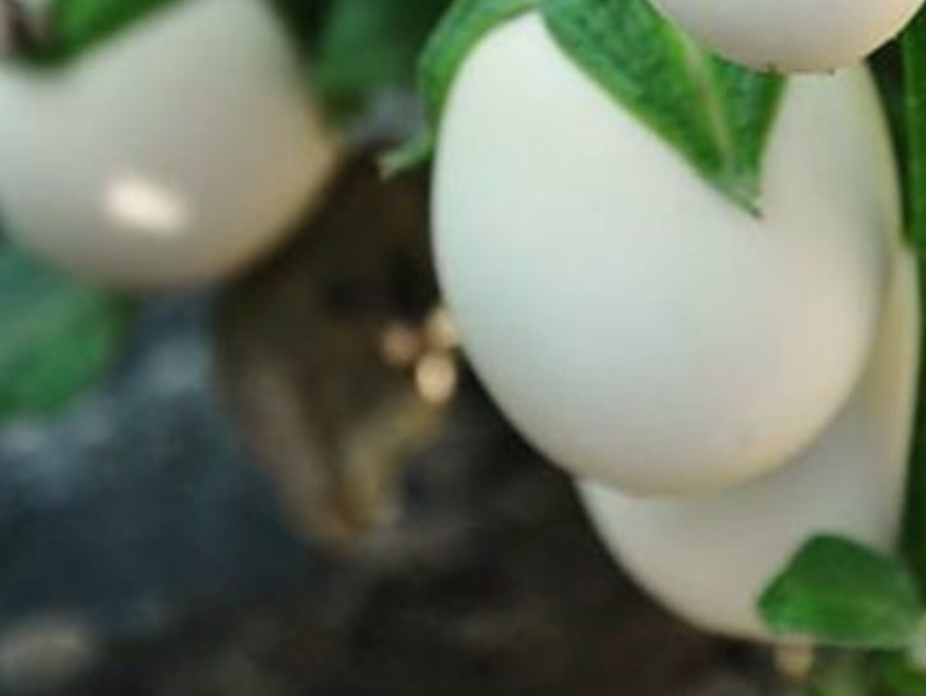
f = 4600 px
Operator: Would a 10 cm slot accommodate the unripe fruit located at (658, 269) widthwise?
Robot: Yep
